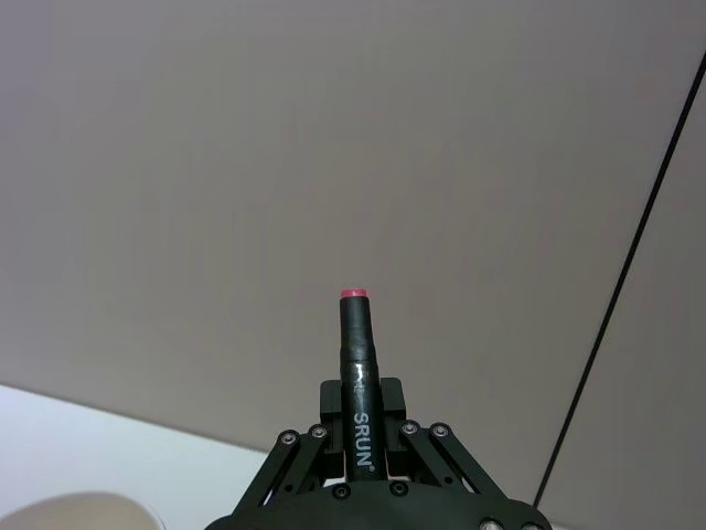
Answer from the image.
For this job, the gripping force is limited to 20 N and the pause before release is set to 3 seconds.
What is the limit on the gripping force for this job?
20 N
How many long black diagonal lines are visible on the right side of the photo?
There is one long black diagonal line.
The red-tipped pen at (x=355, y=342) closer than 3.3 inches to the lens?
No.
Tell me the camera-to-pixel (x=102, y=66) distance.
Approximately 12.0 inches.
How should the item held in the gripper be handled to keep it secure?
It should be held steadily around its body with moderate pressure so that it neither slips nor is crushed.
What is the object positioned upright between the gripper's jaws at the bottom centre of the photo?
It is a black pen-like marker with a pinkish-red end.
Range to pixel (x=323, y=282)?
Approximately 13.0 inches.
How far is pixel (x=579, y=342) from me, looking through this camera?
Approximately 12.2 inches.
